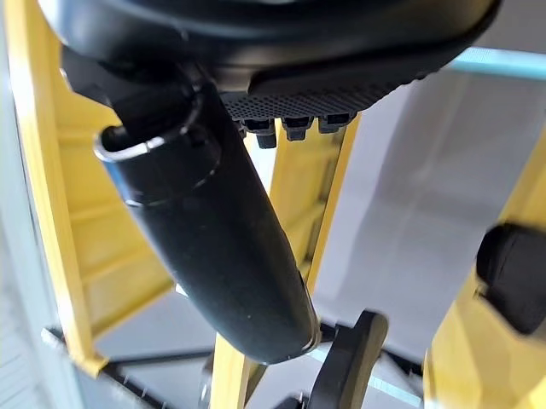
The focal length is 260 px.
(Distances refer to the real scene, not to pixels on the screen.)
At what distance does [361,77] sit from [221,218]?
0.150ft

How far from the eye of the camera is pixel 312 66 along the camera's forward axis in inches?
2.21

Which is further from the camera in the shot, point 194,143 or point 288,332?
point 288,332

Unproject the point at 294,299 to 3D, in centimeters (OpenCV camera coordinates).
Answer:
(0.7, 2.8, 8.2)

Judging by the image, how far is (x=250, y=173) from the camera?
0.063 m

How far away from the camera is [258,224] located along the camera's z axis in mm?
67

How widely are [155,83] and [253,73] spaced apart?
0.020 metres

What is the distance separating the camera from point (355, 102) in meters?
0.074

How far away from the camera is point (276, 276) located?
74mm

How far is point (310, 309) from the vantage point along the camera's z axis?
0.095 meters

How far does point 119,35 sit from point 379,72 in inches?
2.03

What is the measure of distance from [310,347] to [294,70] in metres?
0.091

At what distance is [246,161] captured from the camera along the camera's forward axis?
0.062m

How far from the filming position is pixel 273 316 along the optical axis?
0.079m

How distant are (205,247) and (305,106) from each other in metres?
0.050

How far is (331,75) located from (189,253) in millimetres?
53

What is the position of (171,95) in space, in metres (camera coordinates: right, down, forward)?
(-0.019, -0.022, 0.049)

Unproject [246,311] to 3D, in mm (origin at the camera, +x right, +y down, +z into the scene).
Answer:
(-8, 29, 75)

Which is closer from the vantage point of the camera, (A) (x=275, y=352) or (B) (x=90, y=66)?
(B) (x=90, y=66)

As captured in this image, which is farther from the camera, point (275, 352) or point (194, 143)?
point (275, 352)

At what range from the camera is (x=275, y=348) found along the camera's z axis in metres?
0.087
